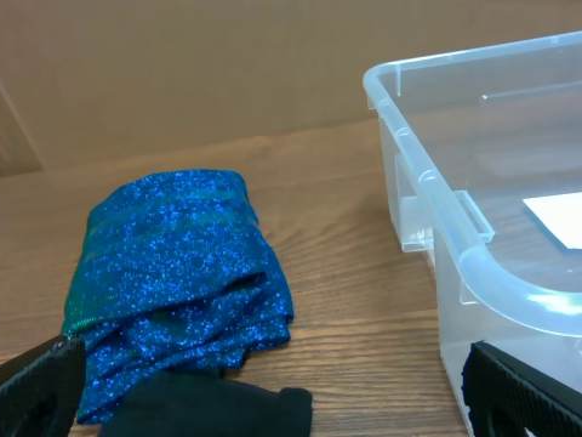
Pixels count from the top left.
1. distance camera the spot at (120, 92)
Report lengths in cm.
55.6 cm
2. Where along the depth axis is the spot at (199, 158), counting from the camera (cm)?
56.6 cm
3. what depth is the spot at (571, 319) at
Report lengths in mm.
111 mm
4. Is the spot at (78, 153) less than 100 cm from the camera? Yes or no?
yes
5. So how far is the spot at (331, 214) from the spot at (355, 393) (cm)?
19.4 cm
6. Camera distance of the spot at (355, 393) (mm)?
242 mm
